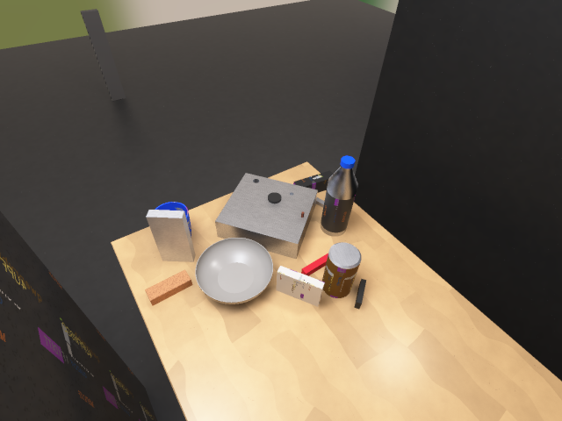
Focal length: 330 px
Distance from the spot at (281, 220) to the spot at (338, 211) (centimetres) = 13.8 centimetres
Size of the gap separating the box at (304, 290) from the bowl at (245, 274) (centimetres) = 1.3 centimetres
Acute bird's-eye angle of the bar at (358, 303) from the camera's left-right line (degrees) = 71 degrees
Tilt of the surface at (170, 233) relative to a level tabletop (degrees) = 90 degrees
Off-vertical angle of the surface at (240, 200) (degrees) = 90 degrees
